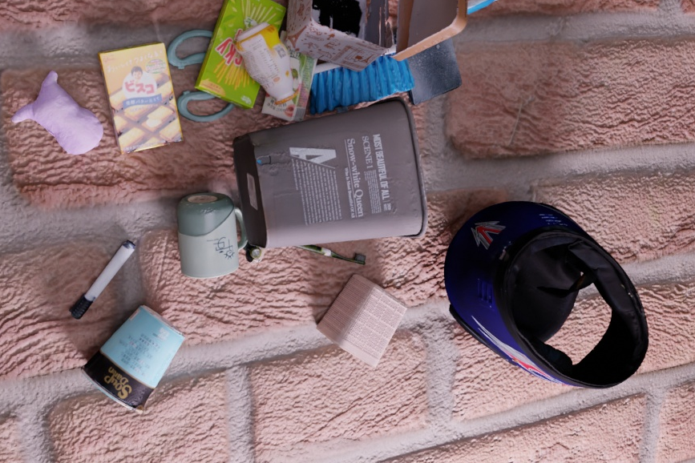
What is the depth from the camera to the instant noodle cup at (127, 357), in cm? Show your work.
Edges: (167, 323), (106, 395)
Actual size across the view ≈ 13.4 cm
Size in pixels = √((167 - 106)² + (395 - 323)²) = 94 px
Focal length ≈ 740 px
Depth = focal length × actual size / size in pixels = 740 × 13.4 / 94 = 105.5 cm
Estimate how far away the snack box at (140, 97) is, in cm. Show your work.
Edges: (130, 47), (149, 149)
Actual size across the view ≈ 14.1 cm
Size in pixels = √((149 - 130)² + (149 - 47)²) = 104 px
Depth = focal length × actual size / size in pixels = 740 × 14.1 / 104 = 100.3 cm
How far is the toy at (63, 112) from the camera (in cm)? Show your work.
Edges: (38, 92), (99, 143)
Actual size across the view ≈ 10.5 cm
Size in pixels = √((99 - 38)² + (143 - 92)²) = 80 px
Depth = focal length × actual size / size in pixels = 740 × 10.5 / 80 = 97.1 cm
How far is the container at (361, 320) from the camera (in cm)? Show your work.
Edges: (332, 302), (390, 341)
Actual size across the view ≈ 11.1 cm
Size in pixels = √((390 - 332)² + (341 - 302)²) = 70 px
Depth = focal length × actual size / size in pixels = 740 × 11.1 / 70 = 117.3 cm
